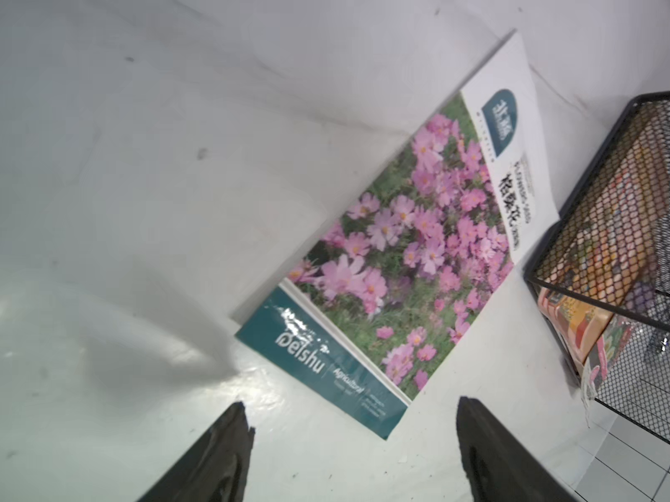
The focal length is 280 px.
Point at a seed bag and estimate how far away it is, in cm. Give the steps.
Position in the image: (411, 243)
Edges: (310, 387), (537, 109)
Size in the image = sqrt((537 - 310)^2 + (387 - 109)^2) = 359 px
Physical size: about 18.0 cm
Depth = focal length * physical size / size in the image = 280 * 18.0 / 359 = 14.0 cm
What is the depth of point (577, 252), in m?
0.21
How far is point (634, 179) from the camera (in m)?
0.21
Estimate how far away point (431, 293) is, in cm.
15.1
